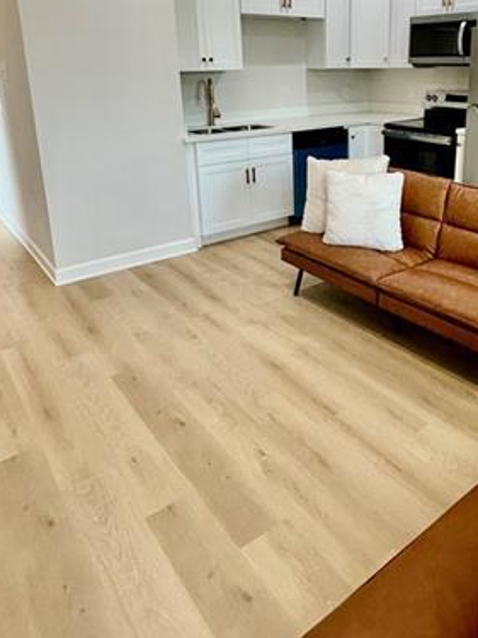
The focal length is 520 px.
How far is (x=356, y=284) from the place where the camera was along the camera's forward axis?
8.92 ft

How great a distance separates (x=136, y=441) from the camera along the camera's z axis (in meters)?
2.38

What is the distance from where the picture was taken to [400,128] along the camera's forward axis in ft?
14.0

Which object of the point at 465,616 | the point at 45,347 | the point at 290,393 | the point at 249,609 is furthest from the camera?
the point at 45,347

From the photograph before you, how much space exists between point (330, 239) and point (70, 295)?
5.77ft

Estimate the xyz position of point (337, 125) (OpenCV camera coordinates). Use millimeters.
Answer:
(904, -1794, 4460)

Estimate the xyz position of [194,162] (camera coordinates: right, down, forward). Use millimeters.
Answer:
(-328, -1227, 3961)

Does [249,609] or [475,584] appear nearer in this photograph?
[475,584]

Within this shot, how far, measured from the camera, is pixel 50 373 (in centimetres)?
287

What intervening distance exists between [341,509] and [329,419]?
0.45 m

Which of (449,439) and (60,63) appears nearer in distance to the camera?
(449,439)

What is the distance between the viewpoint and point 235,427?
7.77ft

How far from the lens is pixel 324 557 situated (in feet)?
5.94

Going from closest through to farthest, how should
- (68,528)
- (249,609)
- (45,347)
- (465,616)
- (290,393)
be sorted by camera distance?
1. (465,616)
2. (249,609)
3. (68,528)
4. (290,393)
5. (45,347)

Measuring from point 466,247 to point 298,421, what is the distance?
1237mm

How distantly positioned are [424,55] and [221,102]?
1.89 m

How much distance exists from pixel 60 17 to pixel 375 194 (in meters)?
2.26

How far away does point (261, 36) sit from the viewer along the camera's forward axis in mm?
4491

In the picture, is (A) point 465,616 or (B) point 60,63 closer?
(A) point 465,616

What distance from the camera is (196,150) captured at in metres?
3.92

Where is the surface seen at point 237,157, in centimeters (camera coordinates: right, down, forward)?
(-1, -132, 409)

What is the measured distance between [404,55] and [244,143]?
1.87m

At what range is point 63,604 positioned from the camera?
1.82 metres
